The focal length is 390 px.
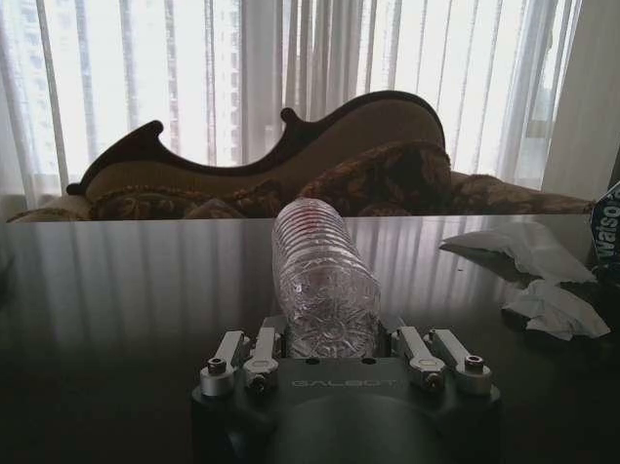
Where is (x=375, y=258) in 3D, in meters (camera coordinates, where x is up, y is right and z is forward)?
(-0.028, 0.067, 0.398)

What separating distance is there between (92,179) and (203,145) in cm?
76.5

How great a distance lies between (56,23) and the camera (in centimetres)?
185.3

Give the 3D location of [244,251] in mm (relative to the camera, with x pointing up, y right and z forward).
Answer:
(-19, -66, 390)

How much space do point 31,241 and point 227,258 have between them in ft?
0.650

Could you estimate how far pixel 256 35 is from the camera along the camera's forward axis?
2106 mm

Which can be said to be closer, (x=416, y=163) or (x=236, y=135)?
(x=416, y=163)

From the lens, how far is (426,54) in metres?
2.397

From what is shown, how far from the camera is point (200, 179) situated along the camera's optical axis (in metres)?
1.603

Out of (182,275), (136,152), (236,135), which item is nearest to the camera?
(182,275)

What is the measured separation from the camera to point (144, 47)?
1.973 metres

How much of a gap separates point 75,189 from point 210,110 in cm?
88.1

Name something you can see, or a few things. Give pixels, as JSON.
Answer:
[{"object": "bottle", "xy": [322, 285]}]

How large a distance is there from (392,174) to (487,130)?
146.1 centimetres

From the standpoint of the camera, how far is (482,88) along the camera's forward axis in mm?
2550

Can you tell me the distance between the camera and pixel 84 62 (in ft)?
6.311

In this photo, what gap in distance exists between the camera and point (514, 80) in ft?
8.559
